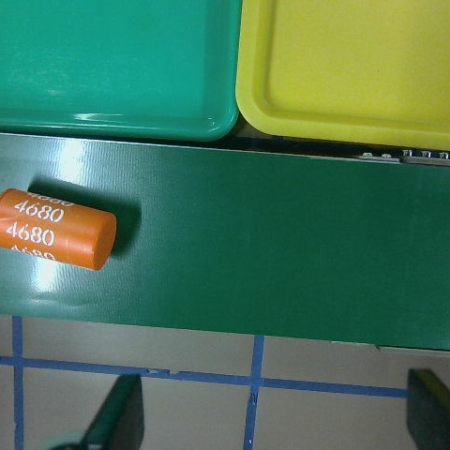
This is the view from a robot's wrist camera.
For 'the gripper does not have the orange cylinder seen at [38, 225] on its ___ side' to be inaccurate in the camera view, which word goes in the blank, left or right? -> left
Does moving the green tray seen at [120, 67] to the image centre require increasing its x-coordinate? -> yes
